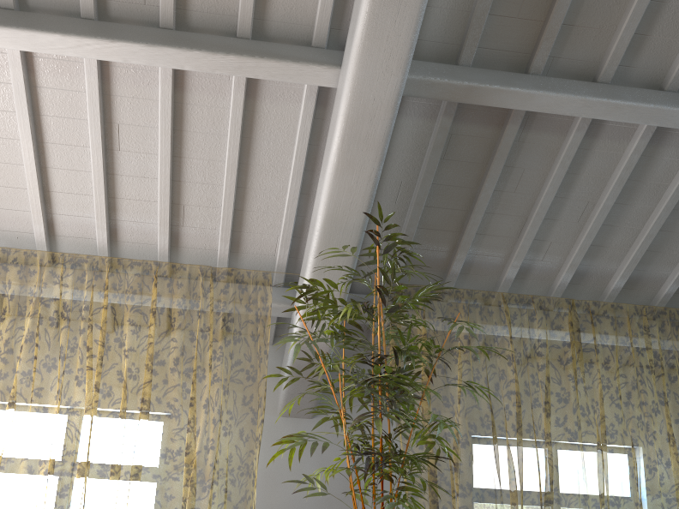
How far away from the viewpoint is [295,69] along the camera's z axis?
4203 millimetres

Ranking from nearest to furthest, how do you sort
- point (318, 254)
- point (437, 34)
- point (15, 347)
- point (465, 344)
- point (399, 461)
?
point (399, 461), point (437, 34), point (318, 254), point (465, 344), point (15, 347)

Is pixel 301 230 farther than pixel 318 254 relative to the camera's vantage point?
Yes

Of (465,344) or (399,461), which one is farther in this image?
(465,344)

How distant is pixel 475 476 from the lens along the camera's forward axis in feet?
31.5

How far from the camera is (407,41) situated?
3773 mm

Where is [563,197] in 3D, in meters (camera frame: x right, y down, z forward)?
(1.54, -0.39, 5.30)

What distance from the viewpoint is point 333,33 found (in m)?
4.35

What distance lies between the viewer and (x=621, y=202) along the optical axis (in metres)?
5.36

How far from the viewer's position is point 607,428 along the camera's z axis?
410 inches

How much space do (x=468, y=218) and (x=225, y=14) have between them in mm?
2189

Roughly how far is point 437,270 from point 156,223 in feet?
6.89

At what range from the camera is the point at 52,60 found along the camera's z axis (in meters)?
4.37

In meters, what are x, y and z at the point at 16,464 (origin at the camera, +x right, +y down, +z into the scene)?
(-5.32, 3.47, 12.27)

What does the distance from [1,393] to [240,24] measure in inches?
418

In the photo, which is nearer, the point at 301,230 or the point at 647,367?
the point at 301,230

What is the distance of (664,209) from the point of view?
5.34 meters

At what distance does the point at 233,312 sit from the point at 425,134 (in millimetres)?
7622

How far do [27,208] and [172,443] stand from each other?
7.38 meters

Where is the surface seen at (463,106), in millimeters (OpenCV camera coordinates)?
(762, -911, 4740)

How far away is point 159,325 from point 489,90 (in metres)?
9.49

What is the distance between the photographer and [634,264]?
5708 mm

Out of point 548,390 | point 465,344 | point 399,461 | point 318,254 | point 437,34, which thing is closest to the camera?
point 399,461
